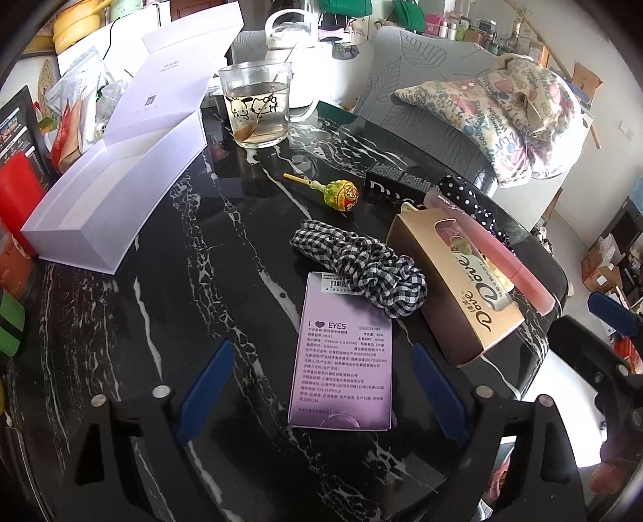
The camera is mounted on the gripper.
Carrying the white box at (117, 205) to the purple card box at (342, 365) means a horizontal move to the right in the frame.
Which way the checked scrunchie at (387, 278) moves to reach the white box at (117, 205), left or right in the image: left.
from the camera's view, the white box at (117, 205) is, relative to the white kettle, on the left.
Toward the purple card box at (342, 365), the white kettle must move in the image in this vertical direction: down.
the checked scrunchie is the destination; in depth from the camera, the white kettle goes closer
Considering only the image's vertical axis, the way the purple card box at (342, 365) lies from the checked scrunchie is down.
